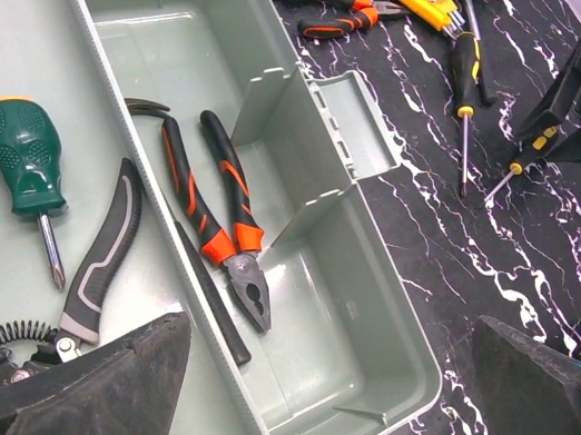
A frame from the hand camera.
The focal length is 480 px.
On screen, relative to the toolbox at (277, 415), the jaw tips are higher.
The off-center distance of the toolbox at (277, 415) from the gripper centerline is 4.5 centimeters left.
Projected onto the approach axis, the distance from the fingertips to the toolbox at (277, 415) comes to 7.5 centimeters.
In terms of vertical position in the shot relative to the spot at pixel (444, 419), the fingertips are further up.
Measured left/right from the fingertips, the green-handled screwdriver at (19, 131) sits 15.5 centimeters left.
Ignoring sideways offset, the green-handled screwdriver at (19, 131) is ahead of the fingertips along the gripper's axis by 12.0 centimeters.
